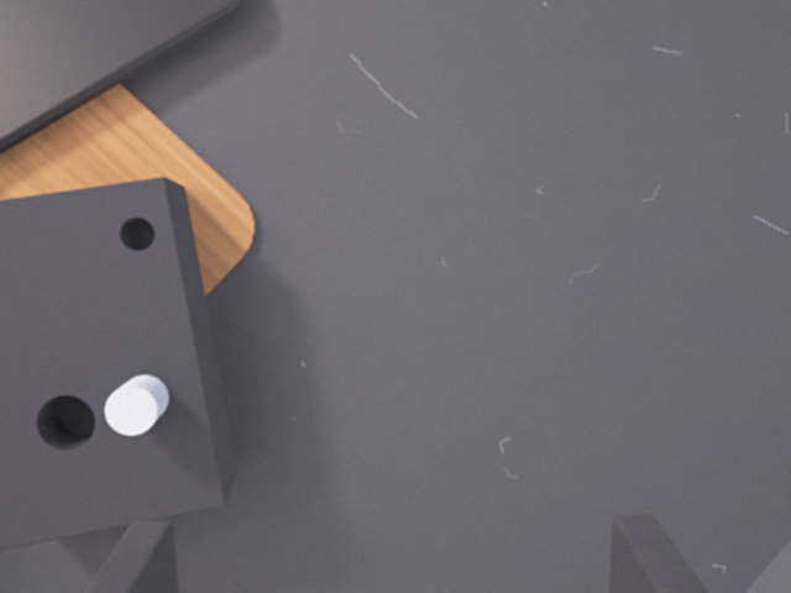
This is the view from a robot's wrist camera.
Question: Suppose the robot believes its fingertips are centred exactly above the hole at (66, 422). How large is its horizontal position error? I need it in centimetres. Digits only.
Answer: 8.2

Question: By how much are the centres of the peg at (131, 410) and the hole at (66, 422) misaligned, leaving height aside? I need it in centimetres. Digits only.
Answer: 2.2

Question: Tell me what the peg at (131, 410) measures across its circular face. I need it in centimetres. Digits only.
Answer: 1.3

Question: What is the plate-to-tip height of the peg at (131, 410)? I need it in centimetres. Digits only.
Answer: 1.5

